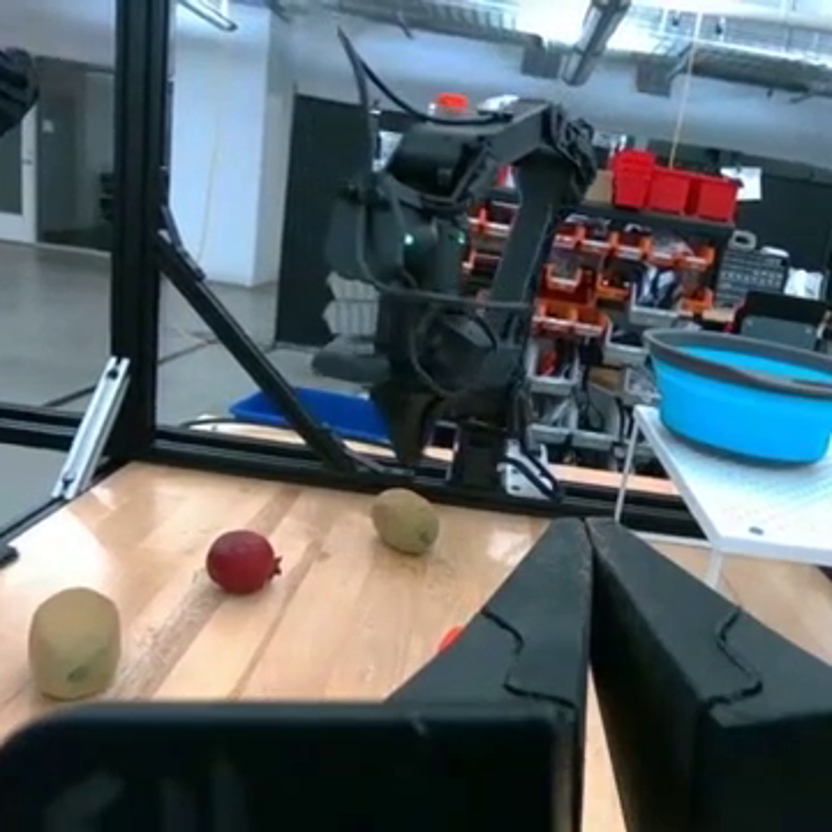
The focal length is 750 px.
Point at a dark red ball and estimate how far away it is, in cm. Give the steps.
Pixel: (243, 567)
Edges: (211, 579), (269, 545)
Apparent size = √((269 - 211)² + (579 - 545)²) = 67 px
True size ≈ 4.7 cm
Depth = focal length · true size / apparent size = 750 · 4.7 / 67 = 52.6 cm
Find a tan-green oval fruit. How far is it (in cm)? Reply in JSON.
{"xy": [75, 622], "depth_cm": 42.2}
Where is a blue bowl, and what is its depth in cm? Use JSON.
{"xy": [763, 396], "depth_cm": 54.9}
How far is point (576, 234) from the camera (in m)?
2.276
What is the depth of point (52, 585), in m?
0.528
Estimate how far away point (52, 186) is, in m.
4.986
